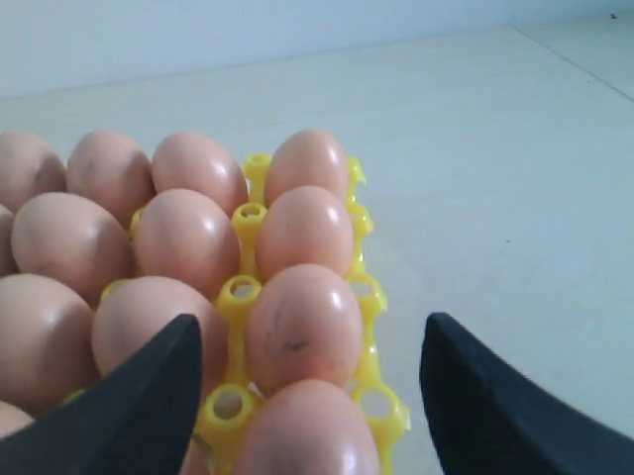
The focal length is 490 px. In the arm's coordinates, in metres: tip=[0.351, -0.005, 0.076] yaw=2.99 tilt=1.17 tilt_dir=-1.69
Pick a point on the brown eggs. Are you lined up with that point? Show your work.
Brown eggs: at (302, 328)
Spot straight below the gripper: (317, 395)
Error right in the picture ≈ -0.005 m
Error up in the picture ≈ 0.028 m
Picture right, in the arm's axes = (cos(yaw), sin(yaw)) = (cos(2.99), sin(2.99)) = (-0.989, 0.151)
Picture up, in the arm's axes = (-sin(yaw), cos(yaw)) = (-0.151, -0.989)
Move = error right × picture right + error up × picture up = -0.005 × (-0.989, 0.151) + 0.028 × (-0.151, -0.989) = (0.001, -0.028) m
Target = tip + move = (0.351, -0.005) + (0.001, -0.028) = (0.352, -0.033) m
Length of the move = √(0.001² + (-0.028)²) = 0.028 m
Lined up (within 0.02 m)? 0.028 ≥ 0.02, so no
